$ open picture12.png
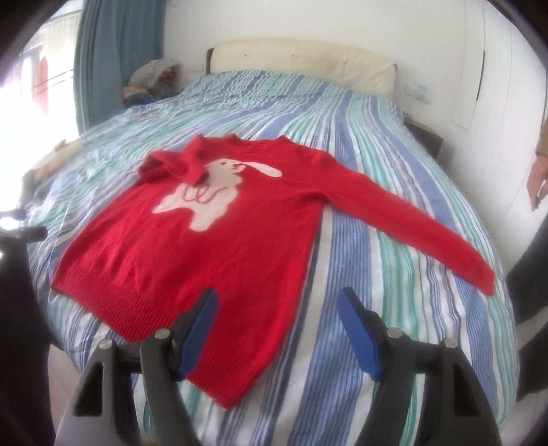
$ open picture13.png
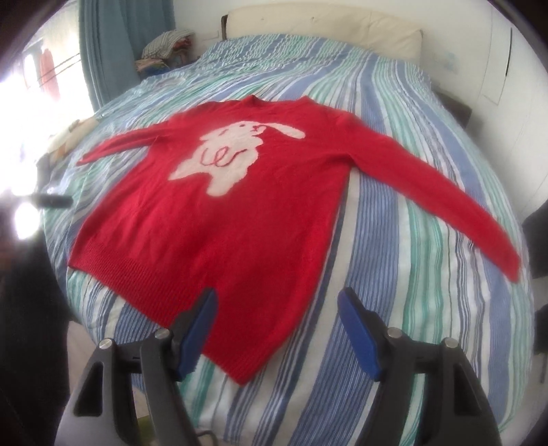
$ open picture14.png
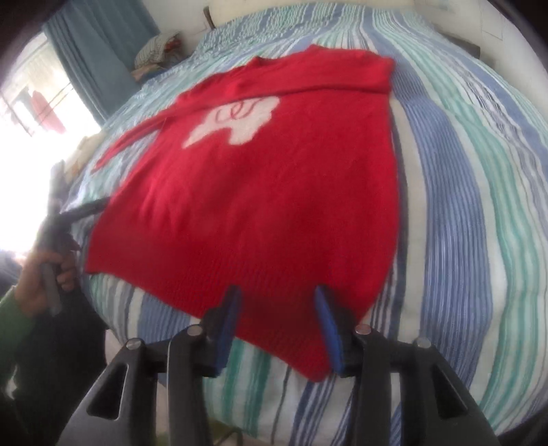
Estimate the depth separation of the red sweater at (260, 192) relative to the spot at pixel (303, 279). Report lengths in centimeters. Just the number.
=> 3.3
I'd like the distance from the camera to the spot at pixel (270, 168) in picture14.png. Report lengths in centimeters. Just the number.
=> 16.0
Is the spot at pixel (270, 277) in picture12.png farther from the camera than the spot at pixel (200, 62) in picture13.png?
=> No
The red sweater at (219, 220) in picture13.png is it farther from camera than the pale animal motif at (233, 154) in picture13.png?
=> No
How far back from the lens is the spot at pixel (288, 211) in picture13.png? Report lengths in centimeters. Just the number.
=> 22.7
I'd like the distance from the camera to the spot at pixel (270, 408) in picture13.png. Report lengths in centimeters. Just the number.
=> 13.4
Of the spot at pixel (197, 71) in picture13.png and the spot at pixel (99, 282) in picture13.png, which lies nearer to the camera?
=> spot at pixel (99, 282) in picture13.png
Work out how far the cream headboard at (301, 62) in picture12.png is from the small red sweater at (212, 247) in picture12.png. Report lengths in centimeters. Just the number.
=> 174.1
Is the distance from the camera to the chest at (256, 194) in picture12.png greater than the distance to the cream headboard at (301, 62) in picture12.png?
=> No
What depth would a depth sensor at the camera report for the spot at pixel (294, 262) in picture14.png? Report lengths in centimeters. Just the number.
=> 12.3
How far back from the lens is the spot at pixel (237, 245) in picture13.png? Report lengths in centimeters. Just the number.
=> 20.6
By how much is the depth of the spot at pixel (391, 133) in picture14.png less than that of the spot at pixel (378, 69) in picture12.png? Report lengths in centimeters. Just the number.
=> 96.1
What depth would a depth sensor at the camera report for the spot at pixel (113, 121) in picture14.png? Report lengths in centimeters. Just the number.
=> 77.4
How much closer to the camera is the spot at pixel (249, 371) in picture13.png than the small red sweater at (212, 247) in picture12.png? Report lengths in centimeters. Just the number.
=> 8.9
